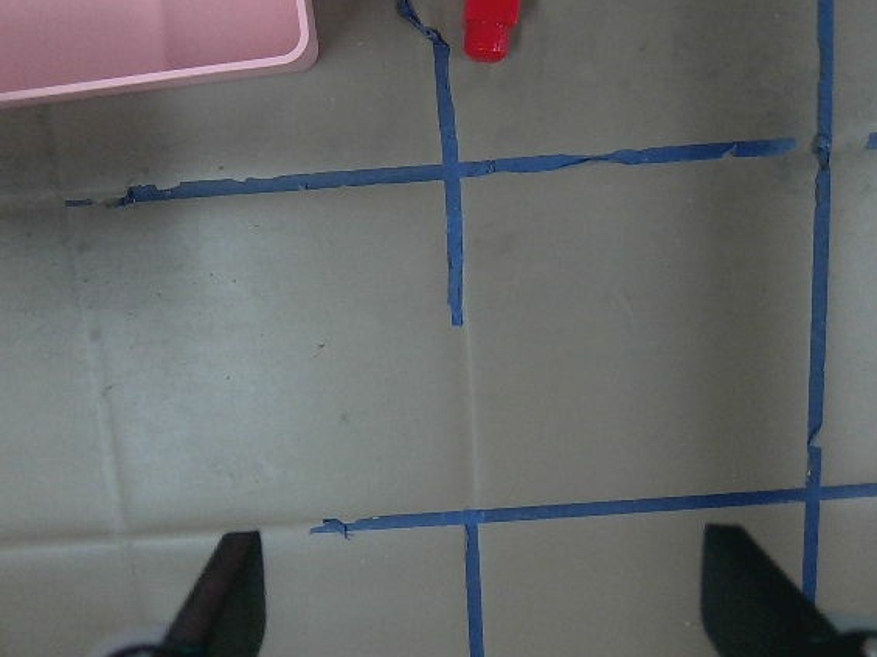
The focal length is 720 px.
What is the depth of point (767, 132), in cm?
45.8
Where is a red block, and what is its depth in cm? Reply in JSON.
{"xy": [491, 3], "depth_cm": 41.4}
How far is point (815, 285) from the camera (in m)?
0.48
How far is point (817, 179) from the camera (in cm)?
46.3
